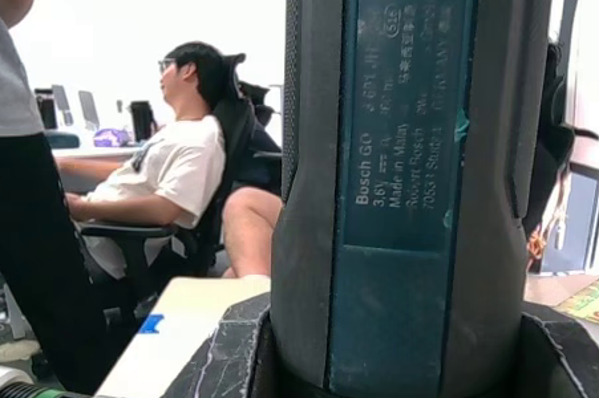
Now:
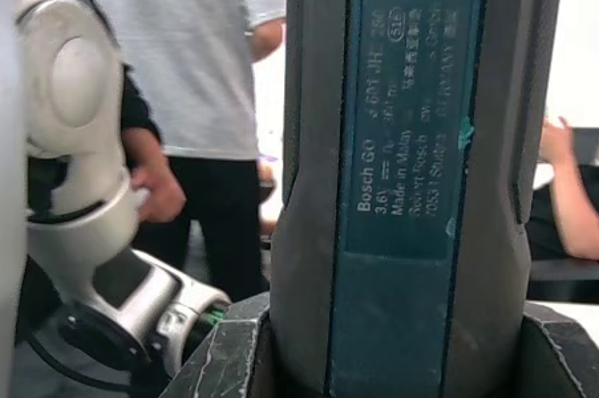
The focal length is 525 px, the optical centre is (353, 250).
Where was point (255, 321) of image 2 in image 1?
on the gripper
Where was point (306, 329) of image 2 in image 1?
on the gripper
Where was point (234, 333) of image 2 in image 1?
on the gripper
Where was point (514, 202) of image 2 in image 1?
on the gripper
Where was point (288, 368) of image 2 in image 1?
on the gripper
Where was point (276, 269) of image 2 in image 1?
on the gripper
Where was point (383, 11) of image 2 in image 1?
moved
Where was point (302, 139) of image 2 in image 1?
on the gripper
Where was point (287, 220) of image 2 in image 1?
on the gripper
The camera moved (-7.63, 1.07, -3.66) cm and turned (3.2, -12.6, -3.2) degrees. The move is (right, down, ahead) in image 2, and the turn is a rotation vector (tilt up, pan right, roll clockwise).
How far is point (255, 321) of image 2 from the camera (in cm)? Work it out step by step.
Same point in image 1: it moves with the camera, so can't triangulate
Estimated depth ≈ 8.1 cm
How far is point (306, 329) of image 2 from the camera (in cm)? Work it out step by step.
Same point in image 1: it moves with the camera, so can't triangulate
Estimated depth ≈ 7.2 cm
